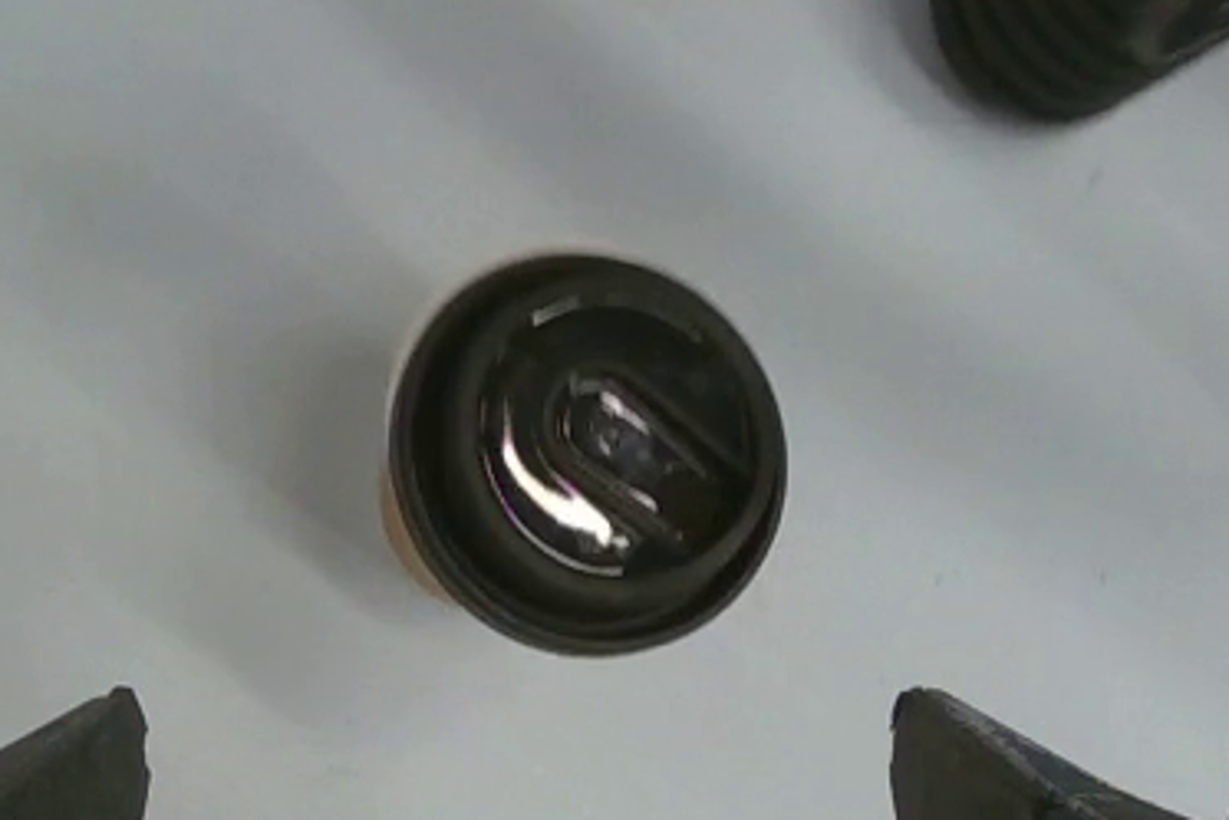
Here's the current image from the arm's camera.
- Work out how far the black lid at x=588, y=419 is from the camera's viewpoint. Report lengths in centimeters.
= 27.2
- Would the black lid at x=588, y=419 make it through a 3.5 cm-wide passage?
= no
